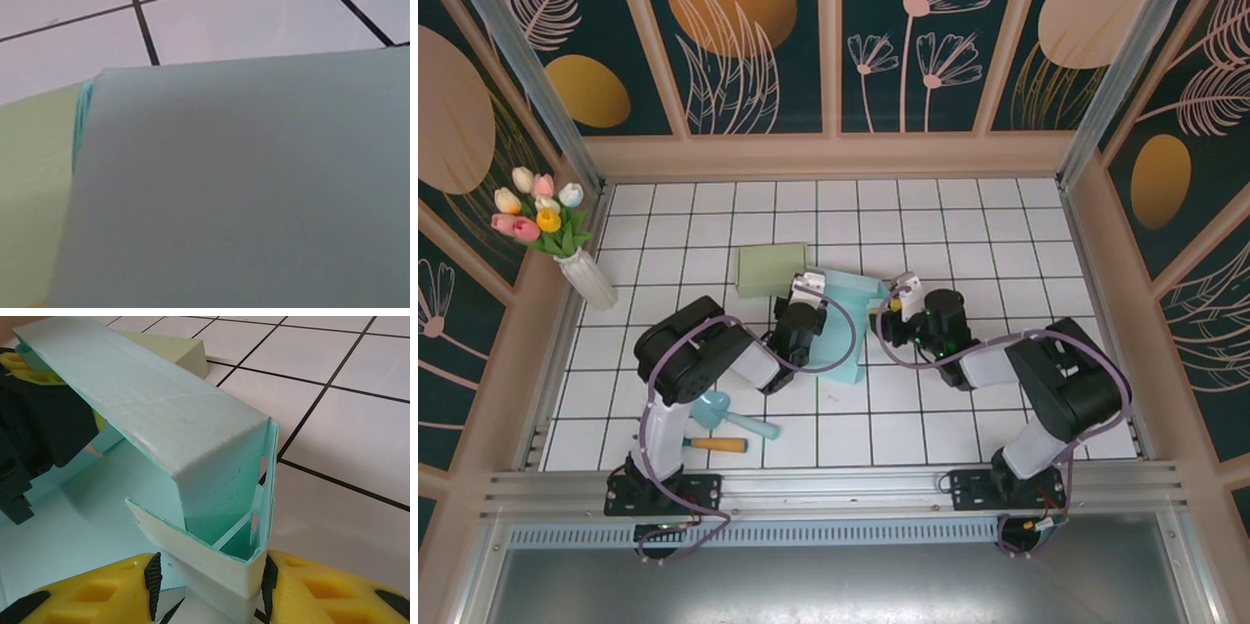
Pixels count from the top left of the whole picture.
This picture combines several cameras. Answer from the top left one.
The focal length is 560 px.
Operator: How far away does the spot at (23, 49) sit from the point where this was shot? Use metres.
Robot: 0.293 m
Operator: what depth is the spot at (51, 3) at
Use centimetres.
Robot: 33.1 cm
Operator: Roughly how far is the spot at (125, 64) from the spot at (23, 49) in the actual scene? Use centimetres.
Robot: 6.8 cm
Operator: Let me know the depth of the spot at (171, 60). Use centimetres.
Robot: 26.5 cm
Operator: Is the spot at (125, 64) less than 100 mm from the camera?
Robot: No
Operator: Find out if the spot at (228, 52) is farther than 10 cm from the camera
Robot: Yes
